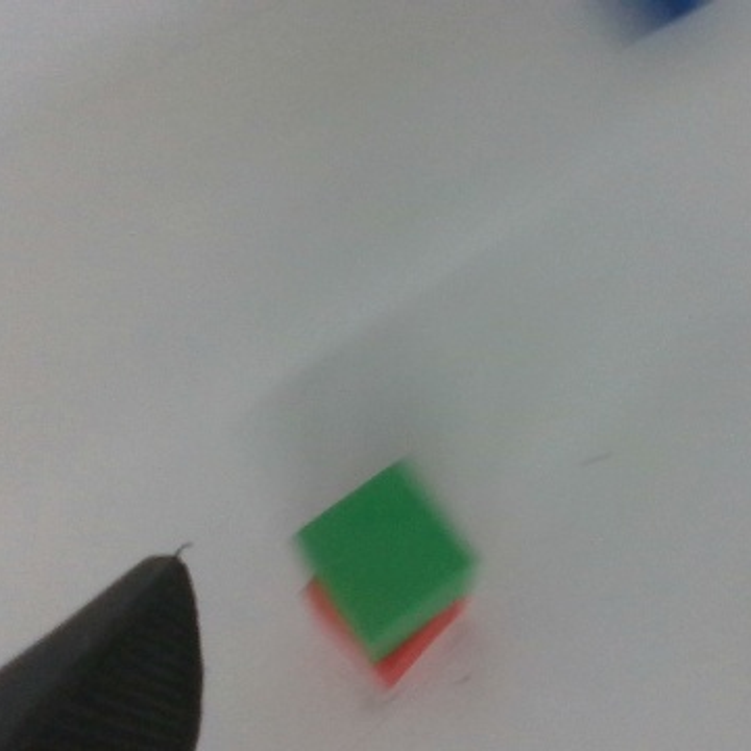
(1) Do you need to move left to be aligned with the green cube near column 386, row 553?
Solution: Yep.
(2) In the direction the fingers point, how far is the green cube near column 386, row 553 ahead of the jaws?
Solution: The green cube near column 386, row 553 is 8.3 inches ahead.
